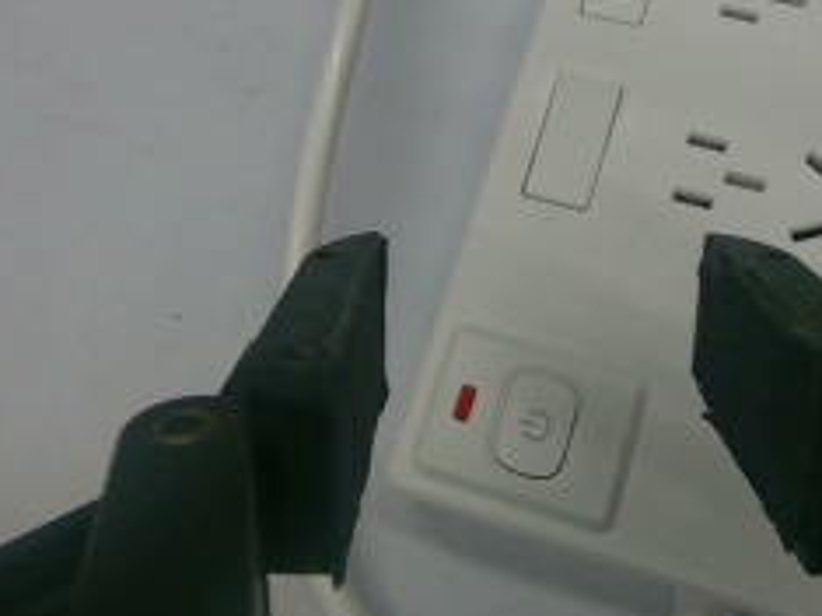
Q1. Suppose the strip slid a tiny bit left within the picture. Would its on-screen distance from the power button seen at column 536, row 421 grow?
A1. no

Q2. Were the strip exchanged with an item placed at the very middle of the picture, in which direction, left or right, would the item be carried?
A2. right

